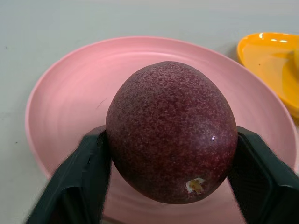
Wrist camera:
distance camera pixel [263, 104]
16.7 cm
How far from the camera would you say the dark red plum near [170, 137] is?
6.7 cm
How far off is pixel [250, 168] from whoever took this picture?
6.9 cm
